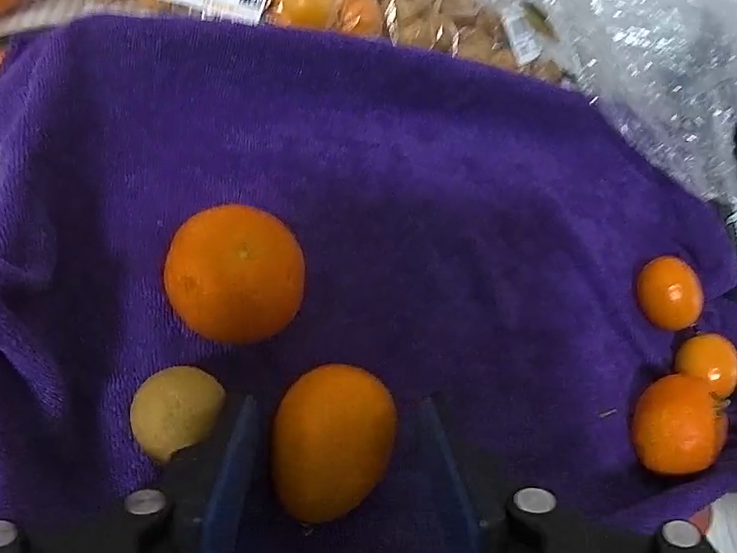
A curtain drawn across the picture starting from the right side would cover which first, the oval orange near column 335, row 438 or the yellowish small fruit near column 174, row 414?
Answer: the oval orange
Which direction, right or left in the image, do you nudge the yellowish small fruit near column 174, row 414 to move it farther from the oval orange near column 335, row 438?
Answer: left
